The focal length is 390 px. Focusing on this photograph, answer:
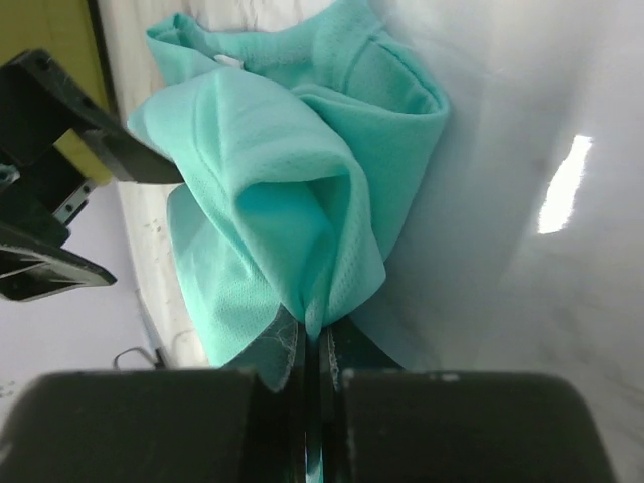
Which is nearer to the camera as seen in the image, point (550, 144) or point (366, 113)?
point (550, 144)

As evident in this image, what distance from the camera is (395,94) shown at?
0.113 meters

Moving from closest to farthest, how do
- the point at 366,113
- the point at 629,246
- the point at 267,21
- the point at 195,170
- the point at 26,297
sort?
the point at 629,246 < the point at 366,113 < the point at 195,170 < the point at 267,21 < the point at 26,297

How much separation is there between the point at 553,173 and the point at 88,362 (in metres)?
1.117

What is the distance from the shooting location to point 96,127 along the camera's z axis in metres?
0.266

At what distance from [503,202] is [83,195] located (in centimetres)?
30.4

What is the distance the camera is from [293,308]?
0.110 m

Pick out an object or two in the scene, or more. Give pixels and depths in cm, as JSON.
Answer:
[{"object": "desk", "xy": [533, 302], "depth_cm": 9.4}, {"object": "teal t-shirt", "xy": [302, 201], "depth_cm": 11.6}]

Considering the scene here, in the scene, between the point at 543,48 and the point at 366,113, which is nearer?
the point at 543,48

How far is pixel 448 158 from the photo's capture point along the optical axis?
10.6 centimetres

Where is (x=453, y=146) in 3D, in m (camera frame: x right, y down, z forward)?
(0.035, -0.025, 0.104)

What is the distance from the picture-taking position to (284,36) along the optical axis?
14.8cm

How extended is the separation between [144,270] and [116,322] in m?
0.350

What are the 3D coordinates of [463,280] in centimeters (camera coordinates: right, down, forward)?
(4.0, 1.1, 11.1)

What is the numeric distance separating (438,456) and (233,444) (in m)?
0.016

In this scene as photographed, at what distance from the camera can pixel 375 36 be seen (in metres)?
0.115

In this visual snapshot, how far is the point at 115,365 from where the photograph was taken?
100.3 centimetres

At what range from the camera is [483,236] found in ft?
0.335
